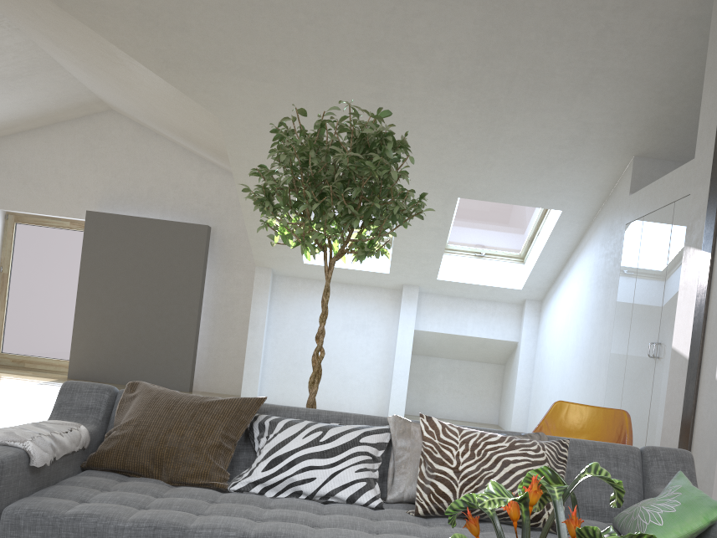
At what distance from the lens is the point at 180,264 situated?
10143mm

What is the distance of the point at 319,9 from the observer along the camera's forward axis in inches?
219

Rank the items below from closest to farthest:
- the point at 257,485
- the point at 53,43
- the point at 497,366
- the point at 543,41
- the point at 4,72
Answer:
the point at 257,485 → the point at 543,41 → the point at 53,43 → the point at 4,72 → the point at 497,366

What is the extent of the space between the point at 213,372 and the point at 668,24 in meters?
7.27

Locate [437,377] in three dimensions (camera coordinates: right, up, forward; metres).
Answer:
(1.09, -1.51, 10.21)

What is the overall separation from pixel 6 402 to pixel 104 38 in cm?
346

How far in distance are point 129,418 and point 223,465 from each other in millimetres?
396

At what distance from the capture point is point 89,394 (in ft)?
9.55

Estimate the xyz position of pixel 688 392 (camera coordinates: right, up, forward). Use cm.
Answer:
(195, -73, 423)

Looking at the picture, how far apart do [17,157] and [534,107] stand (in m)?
7.55

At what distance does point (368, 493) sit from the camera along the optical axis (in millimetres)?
2502

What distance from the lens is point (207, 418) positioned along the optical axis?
106 inches

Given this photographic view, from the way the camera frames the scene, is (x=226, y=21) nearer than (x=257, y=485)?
No

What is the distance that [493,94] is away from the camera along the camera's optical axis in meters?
6.08

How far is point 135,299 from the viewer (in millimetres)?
10123

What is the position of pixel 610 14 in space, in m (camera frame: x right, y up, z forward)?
(1.73, 1.74, 5.21)

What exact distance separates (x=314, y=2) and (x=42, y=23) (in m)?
2.92

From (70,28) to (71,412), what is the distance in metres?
4.58

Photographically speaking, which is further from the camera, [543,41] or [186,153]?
[186,153]

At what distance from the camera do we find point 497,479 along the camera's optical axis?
7.93 feet

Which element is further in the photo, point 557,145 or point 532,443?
point 557,145

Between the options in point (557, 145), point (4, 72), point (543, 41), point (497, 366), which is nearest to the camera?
point (543, 41)

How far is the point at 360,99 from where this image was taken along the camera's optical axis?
6353mm
